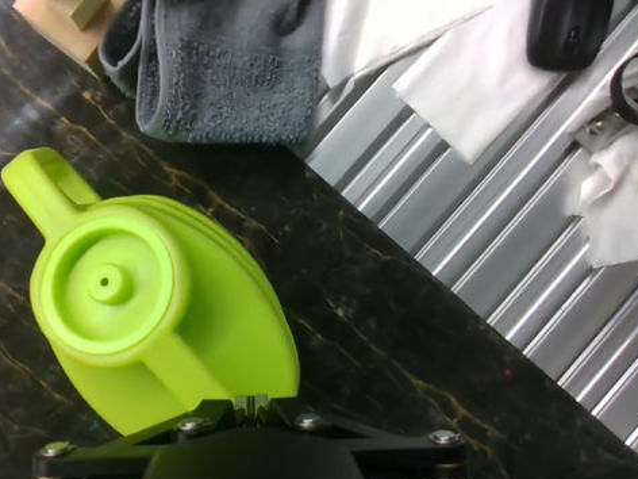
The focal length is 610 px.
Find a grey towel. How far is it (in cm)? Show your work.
Pixel: (214, 60)
Opposite edges: (107, 71), (318, 71)
Span in pixels = 318 - 107 = 211 px
Physical span ≈ 15.2 cm
Depth = focal length × physical span / span in pixels = 610 × 15.2 / 211 = 43.9 cm
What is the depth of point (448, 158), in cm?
48.4
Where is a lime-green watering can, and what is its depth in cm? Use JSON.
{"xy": [157, 310], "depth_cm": 29.7}
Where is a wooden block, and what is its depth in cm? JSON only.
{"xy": [76, 41], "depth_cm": 40.0}
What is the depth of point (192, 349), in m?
0.33
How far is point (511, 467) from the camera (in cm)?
49.4
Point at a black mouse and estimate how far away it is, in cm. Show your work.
Pixel: (569, 22)
Opposite edges: (527, 35), (604, 35)
Span in pixels = 604 - 527 = 77 px
Physical span ≈ 5.6 cm
Depth = focal length × physical span / span in pixels = 610 × 5.6 / 77 = 44.4 cm
